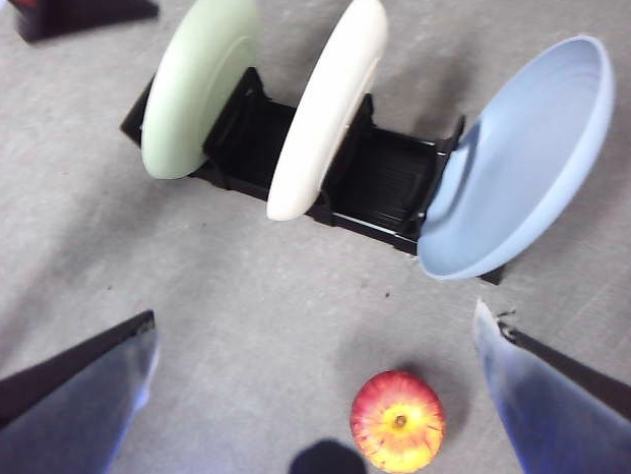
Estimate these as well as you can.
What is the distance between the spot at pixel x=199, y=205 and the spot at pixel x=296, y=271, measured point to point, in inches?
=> 5.6
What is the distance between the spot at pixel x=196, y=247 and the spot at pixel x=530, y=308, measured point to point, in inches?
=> 13.1
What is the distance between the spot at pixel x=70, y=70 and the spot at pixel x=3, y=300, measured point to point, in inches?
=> 13.1
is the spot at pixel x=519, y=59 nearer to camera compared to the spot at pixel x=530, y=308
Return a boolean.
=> False
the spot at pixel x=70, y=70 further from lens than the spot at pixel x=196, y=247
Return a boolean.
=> True
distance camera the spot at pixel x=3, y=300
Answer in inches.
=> 20.8
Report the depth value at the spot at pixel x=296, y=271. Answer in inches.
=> 18.0
